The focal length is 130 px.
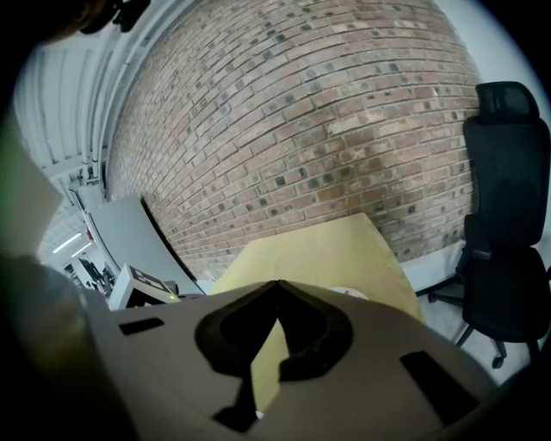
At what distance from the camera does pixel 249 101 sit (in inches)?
16.99

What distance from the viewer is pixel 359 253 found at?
0.315 metres

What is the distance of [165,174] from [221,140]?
1.887 feet

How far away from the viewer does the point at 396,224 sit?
47.2cm

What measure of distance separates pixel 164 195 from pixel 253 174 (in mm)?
832

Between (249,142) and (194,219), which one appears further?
(194,219)

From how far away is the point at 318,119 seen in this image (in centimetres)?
40.4

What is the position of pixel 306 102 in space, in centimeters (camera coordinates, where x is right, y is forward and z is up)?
(11.4, 38.7, 42.6)

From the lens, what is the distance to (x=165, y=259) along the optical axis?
1.041m

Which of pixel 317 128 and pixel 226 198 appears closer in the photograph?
pixel 317 128

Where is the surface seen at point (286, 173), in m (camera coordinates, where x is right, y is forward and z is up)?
(0.042, 0.532, 0.182)

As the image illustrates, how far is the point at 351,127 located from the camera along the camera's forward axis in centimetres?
38.2

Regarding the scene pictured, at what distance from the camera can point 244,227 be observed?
0.727 metres

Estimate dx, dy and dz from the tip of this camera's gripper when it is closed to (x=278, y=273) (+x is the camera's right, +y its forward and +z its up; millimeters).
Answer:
(14, 287, -130)

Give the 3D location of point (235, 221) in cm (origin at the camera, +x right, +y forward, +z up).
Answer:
(-23.7, 72.6, -3.1)

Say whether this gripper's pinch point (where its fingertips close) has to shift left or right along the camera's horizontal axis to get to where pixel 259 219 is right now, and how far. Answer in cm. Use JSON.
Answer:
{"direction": "left", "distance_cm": 8.1}

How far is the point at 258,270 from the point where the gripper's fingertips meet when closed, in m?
0.381

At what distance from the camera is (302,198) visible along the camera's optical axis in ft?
1.832

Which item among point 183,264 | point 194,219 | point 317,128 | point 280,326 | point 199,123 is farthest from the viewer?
point 183,264

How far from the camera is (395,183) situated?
409 mm

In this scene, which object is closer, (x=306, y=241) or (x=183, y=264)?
(x=306, y=241)

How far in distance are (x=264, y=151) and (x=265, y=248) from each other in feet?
1.420

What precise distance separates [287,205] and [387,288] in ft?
1.576

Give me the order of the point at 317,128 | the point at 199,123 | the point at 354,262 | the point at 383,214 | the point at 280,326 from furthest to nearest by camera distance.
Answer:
1. the point at 199,123
2. the point at 383,214
3. the point at 317,128
4. the point at 354,262
5. the point at 280,326

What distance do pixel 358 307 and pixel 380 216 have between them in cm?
59.8

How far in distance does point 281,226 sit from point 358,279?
44.1 centimetres

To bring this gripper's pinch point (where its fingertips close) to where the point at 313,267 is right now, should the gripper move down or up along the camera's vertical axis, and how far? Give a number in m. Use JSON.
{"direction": "down", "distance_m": 0.095}
